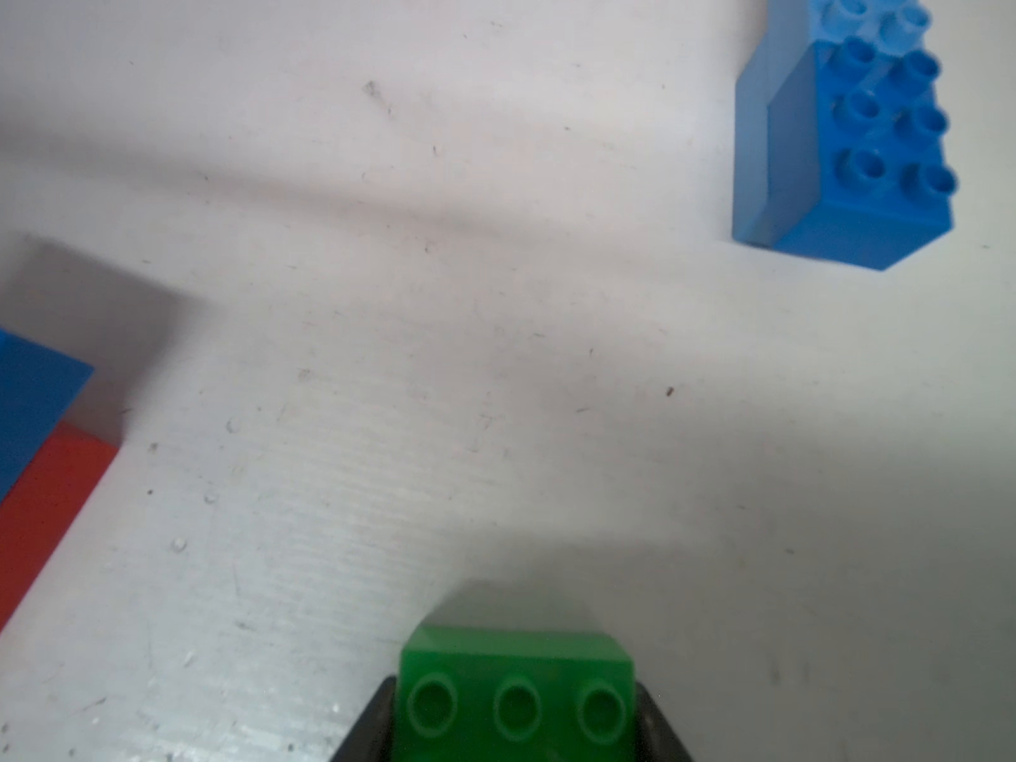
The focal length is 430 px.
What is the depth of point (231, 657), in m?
0.096
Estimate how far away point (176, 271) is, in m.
0.106
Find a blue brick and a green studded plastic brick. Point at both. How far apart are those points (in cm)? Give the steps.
Blue brick: pixel (862, 183), depth ~ 9.0 cm
Green studded plastic brick: pixel (569, 715), depth ~ 7.2 cm
Offset in the image plane ~ 11.2 cm
Depth offset = 9.0 - 7.2 = 1.8 cm
Total distance = sqrt(offset in the image plane**2 + depth offset**2) = sqrt(11.2**2 + 1.8**2) = 11.3 cm
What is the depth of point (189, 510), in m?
0.100
